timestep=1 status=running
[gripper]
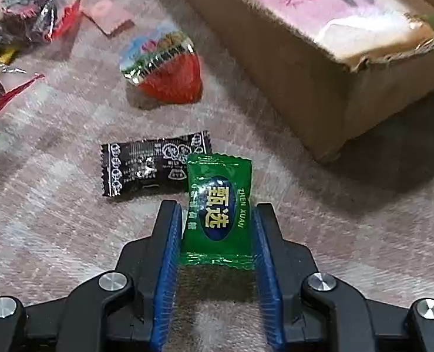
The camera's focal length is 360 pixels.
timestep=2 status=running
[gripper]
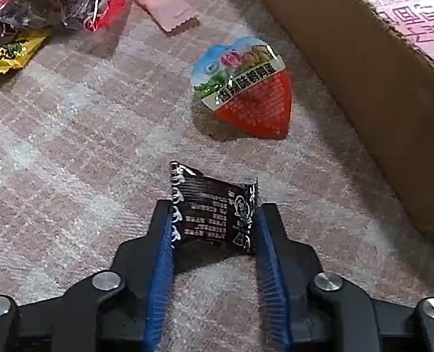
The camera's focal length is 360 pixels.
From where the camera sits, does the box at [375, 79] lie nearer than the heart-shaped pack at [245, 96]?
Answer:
yes
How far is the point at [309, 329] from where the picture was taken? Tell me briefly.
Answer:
Maybe 7.3 centimetres.
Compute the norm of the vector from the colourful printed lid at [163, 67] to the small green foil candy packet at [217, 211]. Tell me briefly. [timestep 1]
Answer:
9.1 centimetres or so.
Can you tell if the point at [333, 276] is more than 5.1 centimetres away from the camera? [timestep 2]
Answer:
yes
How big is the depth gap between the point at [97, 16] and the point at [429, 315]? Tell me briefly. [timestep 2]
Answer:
Approximately 9.8 centimetres.
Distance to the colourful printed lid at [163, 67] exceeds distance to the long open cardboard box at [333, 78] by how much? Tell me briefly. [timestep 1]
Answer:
Around 6.3 centimetres, I think.
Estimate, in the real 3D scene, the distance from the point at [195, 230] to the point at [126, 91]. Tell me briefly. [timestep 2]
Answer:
Somewhere around 7.9 centimetres.
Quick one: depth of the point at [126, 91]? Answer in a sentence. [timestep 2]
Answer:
The depth is 16.1 centimetres.
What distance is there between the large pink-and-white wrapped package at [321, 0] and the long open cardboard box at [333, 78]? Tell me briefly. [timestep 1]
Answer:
Straight line: 6.2 centimetres.
